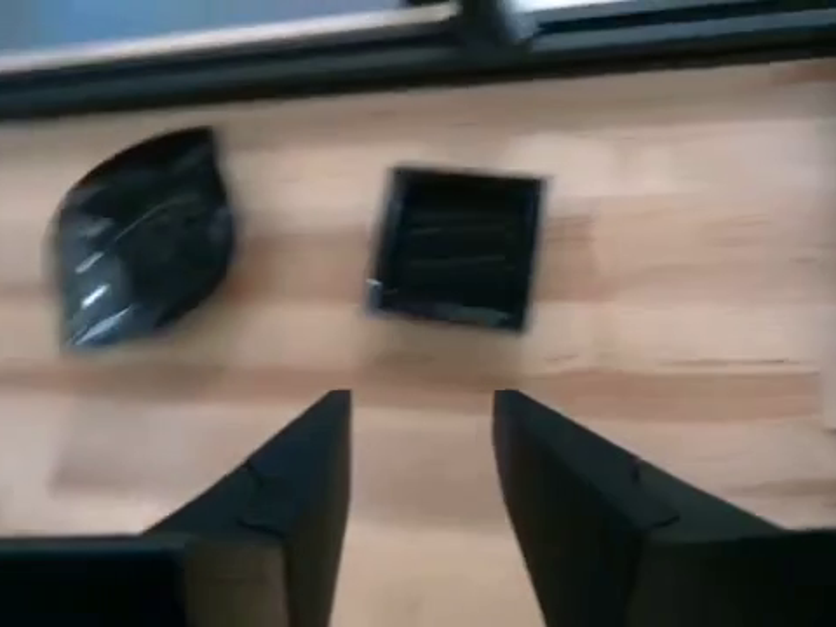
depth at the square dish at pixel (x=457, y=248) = 224 mm
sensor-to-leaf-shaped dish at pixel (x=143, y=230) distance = 241 mm
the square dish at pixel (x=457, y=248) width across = 61 mm
